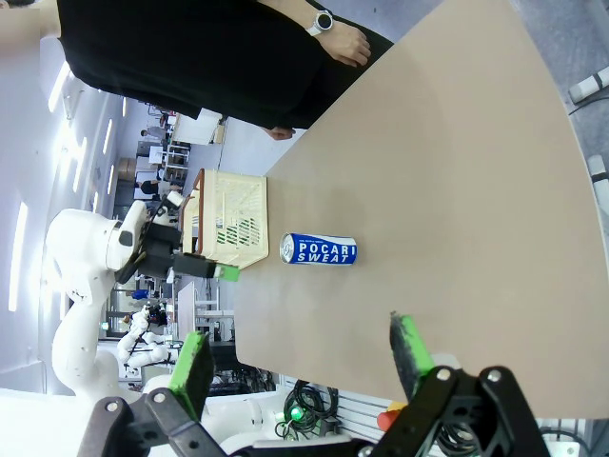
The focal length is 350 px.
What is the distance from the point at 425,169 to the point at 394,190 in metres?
0.070

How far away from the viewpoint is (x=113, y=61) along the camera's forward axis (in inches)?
22.46

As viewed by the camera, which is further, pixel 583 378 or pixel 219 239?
pixel 219 239

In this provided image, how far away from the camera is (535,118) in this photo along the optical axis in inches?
13.05

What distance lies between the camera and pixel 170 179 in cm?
511.3

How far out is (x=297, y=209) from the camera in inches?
32.88

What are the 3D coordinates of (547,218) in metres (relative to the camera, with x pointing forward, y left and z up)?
(0.325, -0.283, 0.024)

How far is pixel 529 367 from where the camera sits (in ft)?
1.070

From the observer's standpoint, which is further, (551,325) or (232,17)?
(232,17)

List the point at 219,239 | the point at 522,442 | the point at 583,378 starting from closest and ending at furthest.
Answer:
the point at 522,442 < the point at 583,378 < the point at 219,239

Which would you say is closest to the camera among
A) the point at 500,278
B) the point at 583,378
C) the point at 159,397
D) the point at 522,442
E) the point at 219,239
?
the point at 522,442

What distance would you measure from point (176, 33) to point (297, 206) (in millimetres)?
480

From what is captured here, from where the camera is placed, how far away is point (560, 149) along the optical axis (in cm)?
30.4

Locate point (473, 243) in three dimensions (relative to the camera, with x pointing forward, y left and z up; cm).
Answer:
(41.9, -22.9, -0.5)

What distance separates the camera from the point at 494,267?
0.394 m

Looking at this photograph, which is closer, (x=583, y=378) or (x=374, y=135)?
(x=583, y=378)

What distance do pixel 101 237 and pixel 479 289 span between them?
53.6cm

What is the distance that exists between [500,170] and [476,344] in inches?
9.03

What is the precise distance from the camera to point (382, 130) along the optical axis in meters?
0.572

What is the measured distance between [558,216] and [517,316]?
5.13 inches

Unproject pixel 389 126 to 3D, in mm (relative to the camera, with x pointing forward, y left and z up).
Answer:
(555, -153, 192)

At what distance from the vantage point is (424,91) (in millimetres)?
483

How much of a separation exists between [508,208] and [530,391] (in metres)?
0.224
